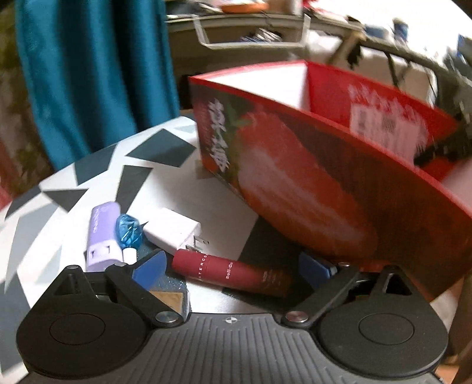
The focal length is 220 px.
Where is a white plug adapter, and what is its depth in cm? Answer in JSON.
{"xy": [174, 232], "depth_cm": 19.6}
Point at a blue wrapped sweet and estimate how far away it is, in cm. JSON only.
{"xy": [128, 230], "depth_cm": 20.1}
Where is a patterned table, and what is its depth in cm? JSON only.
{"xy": [192, 204], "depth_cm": 25.3}
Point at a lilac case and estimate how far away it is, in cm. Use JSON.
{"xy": [103, 233], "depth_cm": 19.5}
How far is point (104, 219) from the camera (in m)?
0.209
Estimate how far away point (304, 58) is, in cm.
104.1
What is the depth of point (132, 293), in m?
0.071
